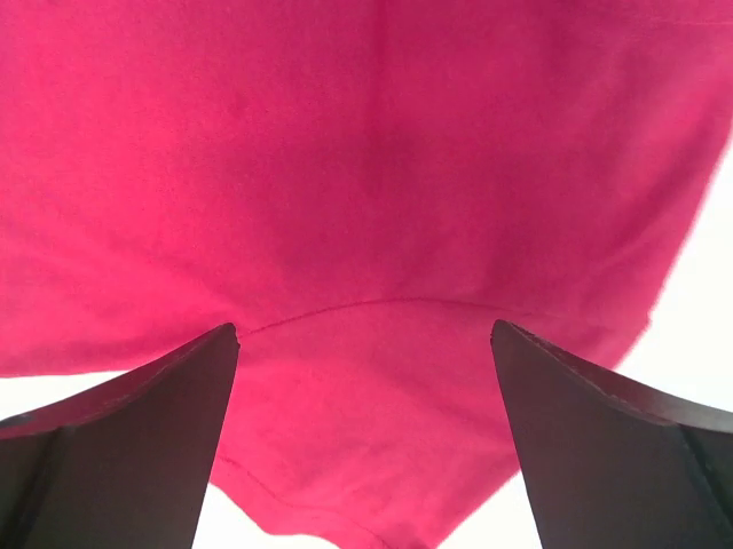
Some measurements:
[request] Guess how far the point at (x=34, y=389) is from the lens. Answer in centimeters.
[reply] It's 25.0 centimeters away.
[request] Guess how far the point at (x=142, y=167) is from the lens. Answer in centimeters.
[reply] It's 18.5 centimeters away.
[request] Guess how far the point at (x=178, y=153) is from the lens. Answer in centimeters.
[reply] It's 18.0 centimeters away.
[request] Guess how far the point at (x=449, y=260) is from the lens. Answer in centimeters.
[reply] It's 17.2 centimeters away.
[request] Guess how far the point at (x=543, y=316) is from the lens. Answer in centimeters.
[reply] It's 17.2 centimeters away.
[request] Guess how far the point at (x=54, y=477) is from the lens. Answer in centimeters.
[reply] It's 6.3 centimeters away.
